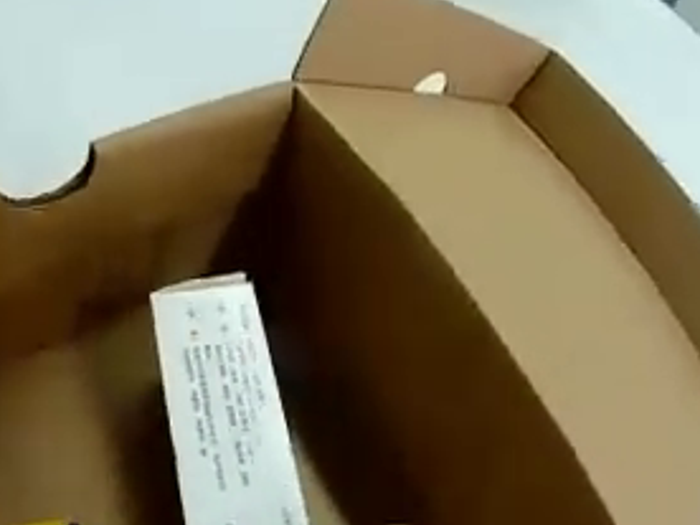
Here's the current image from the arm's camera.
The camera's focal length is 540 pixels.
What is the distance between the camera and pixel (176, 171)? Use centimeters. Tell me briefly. Depth: 14.4 cm.
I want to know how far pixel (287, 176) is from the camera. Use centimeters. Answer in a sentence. It's about 16.9 cm away.
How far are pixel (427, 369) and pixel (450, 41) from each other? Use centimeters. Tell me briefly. roughly 11.8 cm
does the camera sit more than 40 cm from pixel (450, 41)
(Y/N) N.
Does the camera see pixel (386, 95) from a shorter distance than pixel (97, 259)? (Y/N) N.
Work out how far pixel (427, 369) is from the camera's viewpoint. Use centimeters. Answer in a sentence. It's 14.3 cm away.
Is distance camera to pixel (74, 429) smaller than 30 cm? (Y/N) Y.
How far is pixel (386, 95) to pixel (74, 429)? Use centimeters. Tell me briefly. Close to 15.7 cm.
